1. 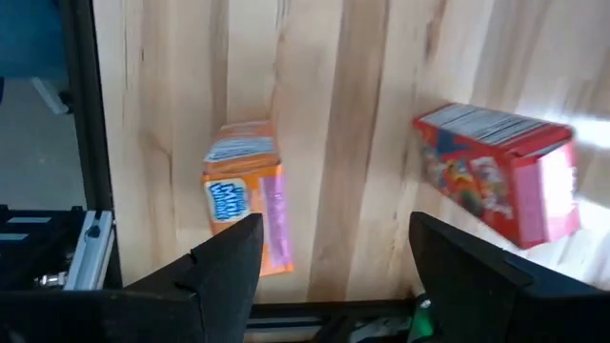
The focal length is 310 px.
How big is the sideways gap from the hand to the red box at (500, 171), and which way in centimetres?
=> 10.8 cm to the right
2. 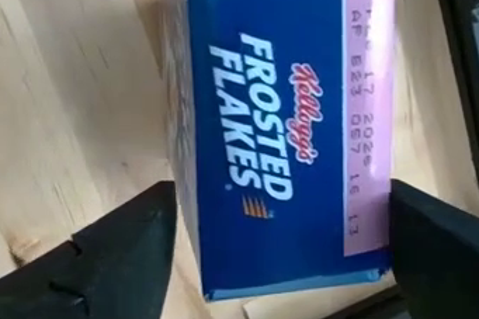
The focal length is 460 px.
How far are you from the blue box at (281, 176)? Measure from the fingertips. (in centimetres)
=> roughly 2.2 cm
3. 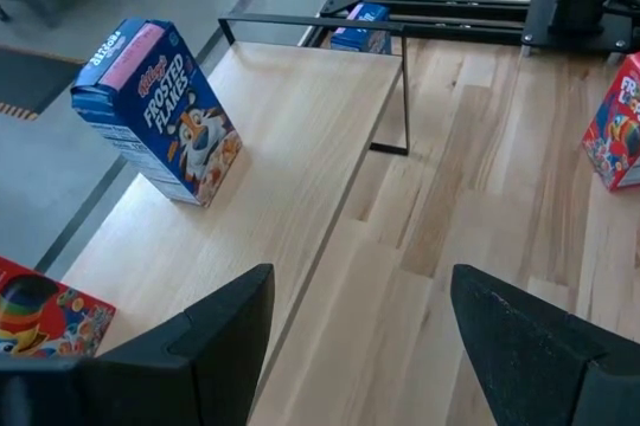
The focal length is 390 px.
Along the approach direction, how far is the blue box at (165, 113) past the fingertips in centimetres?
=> roughly 16.5 cm
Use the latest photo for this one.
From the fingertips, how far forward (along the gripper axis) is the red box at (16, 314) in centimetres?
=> roughly 8.7 cm
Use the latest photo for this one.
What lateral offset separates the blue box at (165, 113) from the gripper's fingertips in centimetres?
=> 12.2 cm to the left
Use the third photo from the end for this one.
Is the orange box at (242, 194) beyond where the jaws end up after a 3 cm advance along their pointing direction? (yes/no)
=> yes
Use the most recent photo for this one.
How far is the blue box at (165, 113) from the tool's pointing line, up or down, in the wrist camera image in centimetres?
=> 3.3 cm up
